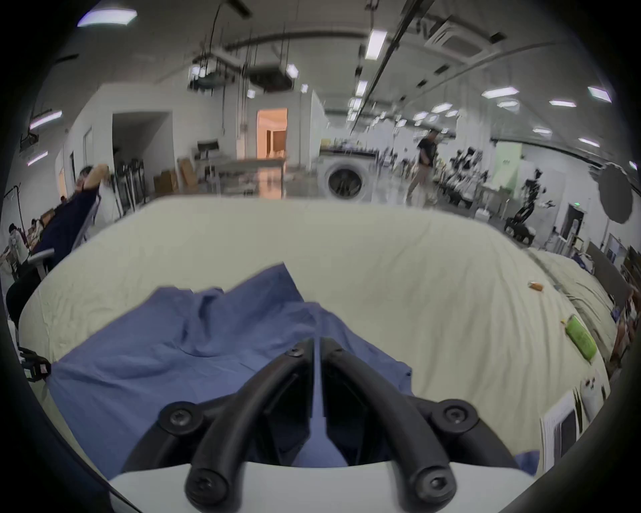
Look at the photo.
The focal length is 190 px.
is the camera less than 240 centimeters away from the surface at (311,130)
no
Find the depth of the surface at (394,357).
~21 centimeters
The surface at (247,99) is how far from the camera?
~485 centimeters
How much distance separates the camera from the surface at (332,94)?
~577 centimeters
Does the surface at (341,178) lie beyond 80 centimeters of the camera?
yes
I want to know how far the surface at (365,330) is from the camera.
~25 centimeters
